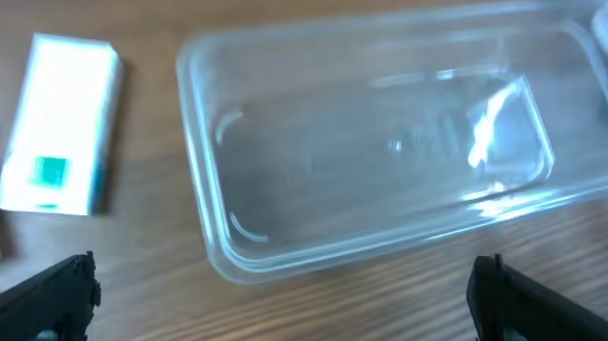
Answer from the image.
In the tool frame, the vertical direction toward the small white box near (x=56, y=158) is down.
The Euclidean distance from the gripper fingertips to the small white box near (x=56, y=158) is 0.22 m.
